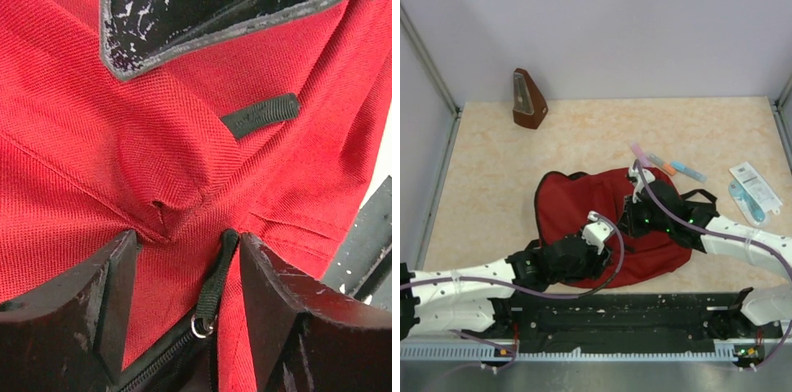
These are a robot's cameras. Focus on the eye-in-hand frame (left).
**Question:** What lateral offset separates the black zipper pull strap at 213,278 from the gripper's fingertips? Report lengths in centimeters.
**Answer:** right: 1.3 cm

